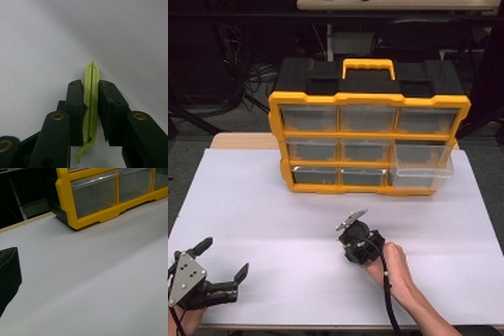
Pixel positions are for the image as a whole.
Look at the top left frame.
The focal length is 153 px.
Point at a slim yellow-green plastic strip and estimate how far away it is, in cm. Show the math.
Location: (91, 97)
Endpoints: (86, 148), (94, 63)
Size in the image = √((94 − 86)² + (148 − 63)²) = 85 px
Physical size ≈ 5.6 cm
Depth = focal length × physical size / size in the image = 153 × 5.6 / 85 = 10.1 cm
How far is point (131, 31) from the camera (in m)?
0.128
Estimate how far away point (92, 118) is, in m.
0.091
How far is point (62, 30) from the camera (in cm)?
12.4
